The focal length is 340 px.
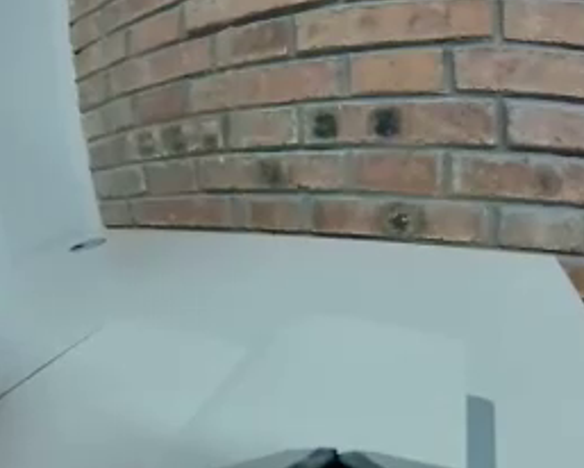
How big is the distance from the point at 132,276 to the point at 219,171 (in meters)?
0.21

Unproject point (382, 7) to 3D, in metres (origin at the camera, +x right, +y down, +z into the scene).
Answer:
(0.099, -0.266, 0.364)

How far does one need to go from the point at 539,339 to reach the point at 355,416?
0.506 ft

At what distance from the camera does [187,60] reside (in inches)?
19.60

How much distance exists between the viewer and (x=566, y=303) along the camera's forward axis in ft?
0.81

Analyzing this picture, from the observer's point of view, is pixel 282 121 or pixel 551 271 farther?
pixel 282 121

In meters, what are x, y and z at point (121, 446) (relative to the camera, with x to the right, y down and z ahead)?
(-0.096, 0.112, 0.158)

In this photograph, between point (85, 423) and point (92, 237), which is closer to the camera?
point (85, 423)

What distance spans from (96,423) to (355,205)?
0.37 m

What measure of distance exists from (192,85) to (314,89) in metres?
0.20

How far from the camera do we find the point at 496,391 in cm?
16.6

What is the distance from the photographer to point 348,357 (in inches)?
8.58

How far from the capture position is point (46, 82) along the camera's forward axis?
1.905 feet

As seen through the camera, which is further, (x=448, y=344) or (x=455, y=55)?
(x=455, y=55)

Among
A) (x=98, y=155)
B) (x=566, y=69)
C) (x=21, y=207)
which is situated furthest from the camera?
(x=98, y=155)

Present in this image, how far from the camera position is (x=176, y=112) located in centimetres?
53.2

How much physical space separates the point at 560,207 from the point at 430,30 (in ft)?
0.82

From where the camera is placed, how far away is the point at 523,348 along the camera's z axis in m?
0.20

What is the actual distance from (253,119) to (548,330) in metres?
0.43

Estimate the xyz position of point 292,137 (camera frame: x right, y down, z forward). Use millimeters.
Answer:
(-1, -129, 460)

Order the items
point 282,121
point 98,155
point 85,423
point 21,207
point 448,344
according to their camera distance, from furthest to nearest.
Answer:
point 98,155 > point 21,207 > point 282,121 > point 448,344 > point 85,423

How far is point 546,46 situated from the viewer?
29.7 cm

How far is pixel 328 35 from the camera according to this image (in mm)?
401
